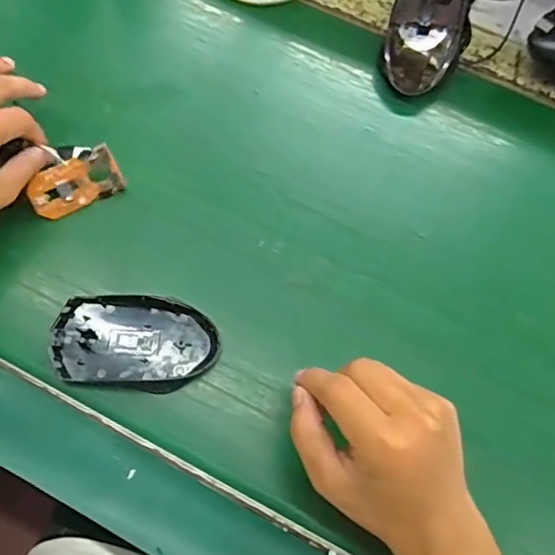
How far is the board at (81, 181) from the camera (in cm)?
42.6
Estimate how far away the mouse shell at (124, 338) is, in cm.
38.8
